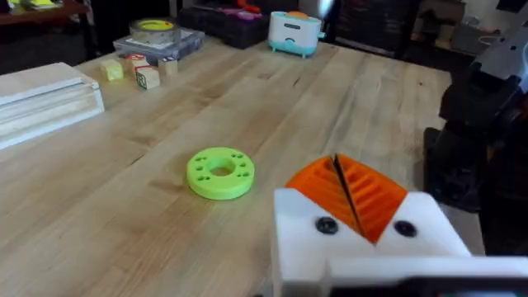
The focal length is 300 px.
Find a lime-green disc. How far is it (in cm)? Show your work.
Location: (220, 167)
Opposite edges: (186, 174), (254, 174)
Size in pixels = 254 - 186 = 68 px
Actual size ≈ 8.5 cm
Depth = focal length · actual size / size in pixels = 300 · 8.5 / 68 = 37.5 cm
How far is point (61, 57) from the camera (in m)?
2.69
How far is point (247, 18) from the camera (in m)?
0.81
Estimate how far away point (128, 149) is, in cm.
43.1
